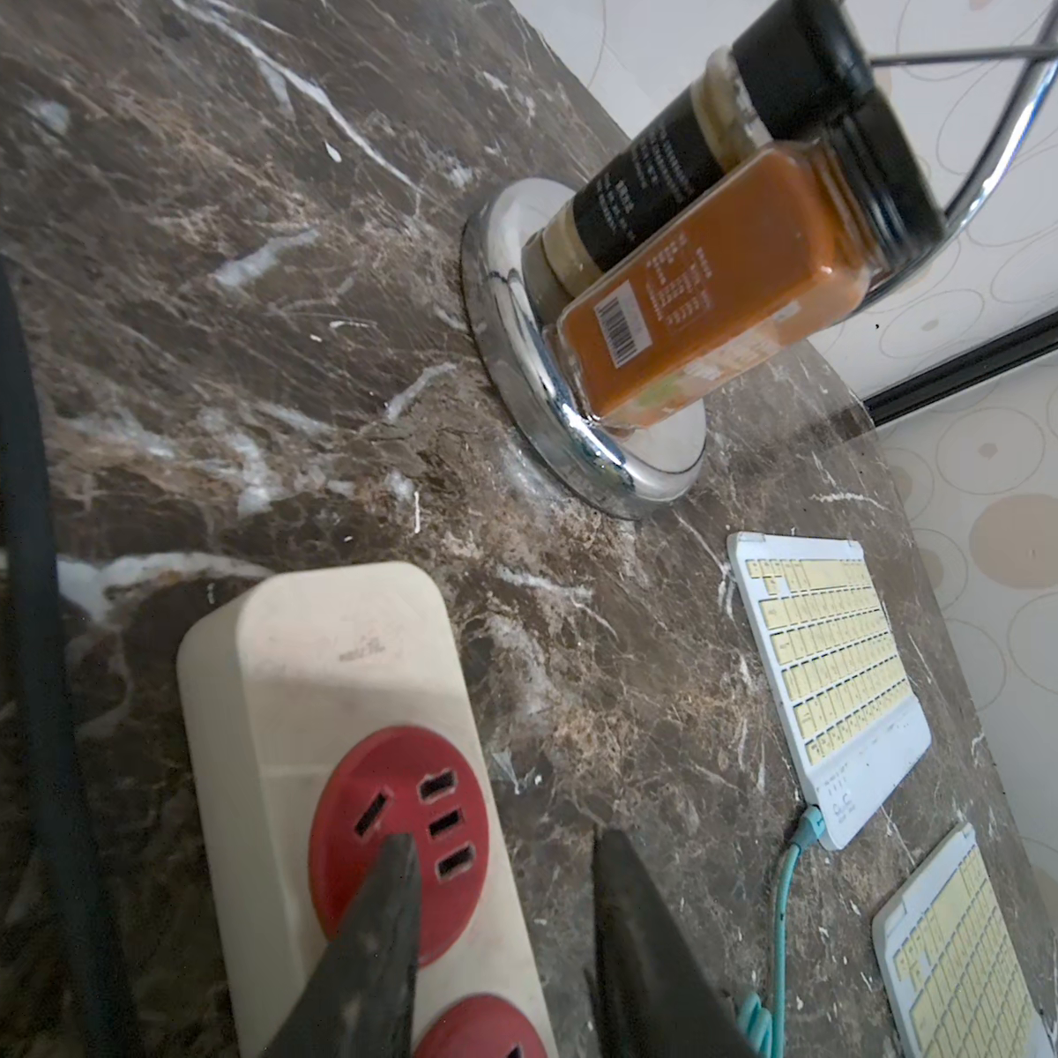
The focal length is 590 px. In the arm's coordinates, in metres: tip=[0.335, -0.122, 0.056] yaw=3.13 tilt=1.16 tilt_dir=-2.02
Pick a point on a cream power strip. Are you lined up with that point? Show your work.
Cream power strip: at (324, 692)
Where the gripper would land if lowered straight down: (436, 865)
Offset right in the image: about -0.025 m
Offset up in the image: about 0.025 m
Image right, in the arm's axes = (cos(yaw), sin(yaw)) = (cos(3.13), sin(3.13)) = (-1.000, 0.012)
Image up, in the arm's axes = (-sin(yaw), cos(yaw)) = (-0.012, -1.000)
Move = offset right * image right + offset up * image up = -0.025 * (-1.000, 0.012) + 0.025 * (-0.012, -1.000) = (0.025, -0.025) m
New position = tip + move = (0.335, -0.122) + (0.025, -0.025) = (0.360, -0.147) m
Distance to move = sqrt(0.025^2 + (-0.025)^2) = 0.035 m
Lined up (within 0.02 m)? 0.035 >= 0.02, so no
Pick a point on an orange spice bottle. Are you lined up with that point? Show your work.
Orange spice bottle: at (823, 214)
Where the gripper would land if lowered straight down: (436, 865)
Offset right in the image: about 0.055 m
Offset up in the image: about 0.141 m
Image right, in the arm's axes = (cos(yaw), sin(yaw)) = (cos(3.13), sin(3.13)) = (-1.000, 0.012)
Image up, in the arm's axes = (-sin(yaw), cos(yaw)) = (-0.012, -1.000)
Move = offset right * image right + offset up * image up = 0.055 * (-1.000, 0.012) + 0.141 * (-0.012, -1.000) = (-0.057, -0.140) m
New position = tip + move = (0.335, -0.122) + (-0.057, -0.140) = (0.278, -0.262) m
Distance to move = sqrt((-0.057)^2 + (-0.140)^2) = 0.151 m
Lined up (within 0.02 m)? 0.151 >= 0.02, so no
